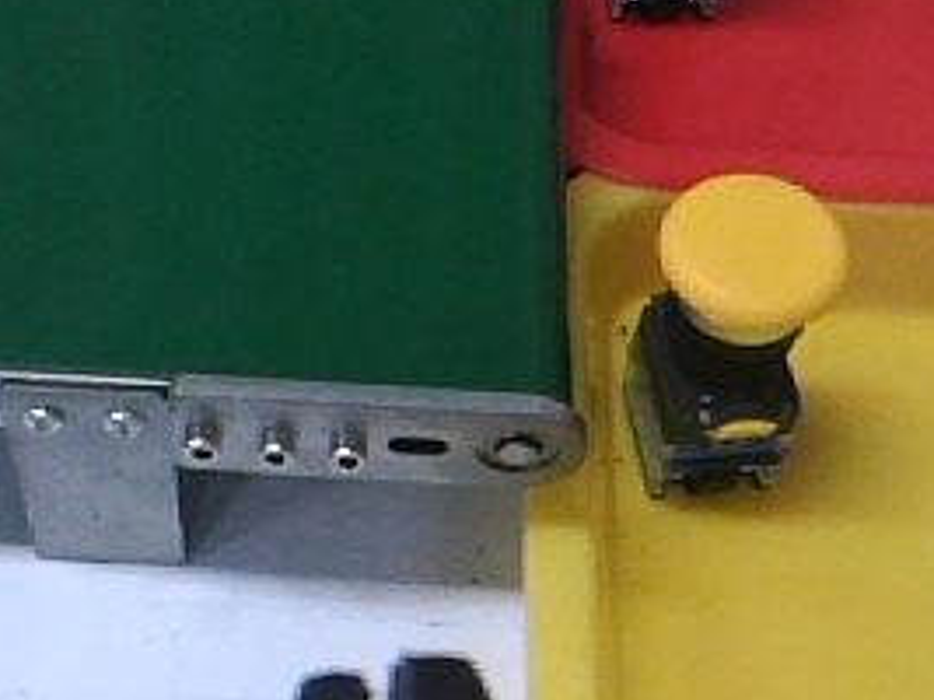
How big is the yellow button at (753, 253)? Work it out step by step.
True span ≈ 3.6 cm
Opposite edges: (677, 292), (830, 215)
Apparent span = √((830 - 677)² + (292 - 215)²) = 171 px
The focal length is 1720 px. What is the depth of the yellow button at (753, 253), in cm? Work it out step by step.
Depth = focal length · true span / apparent span = 1720 · 3.6 / 171 = 36.2 cm
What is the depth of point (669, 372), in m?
0.37
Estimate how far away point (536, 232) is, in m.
0.35
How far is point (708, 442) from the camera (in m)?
0.37
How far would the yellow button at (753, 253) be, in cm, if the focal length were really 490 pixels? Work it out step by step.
Depth = focal length · true span / apparent span = 490 · 3.6 / 171 = 10.3 cm
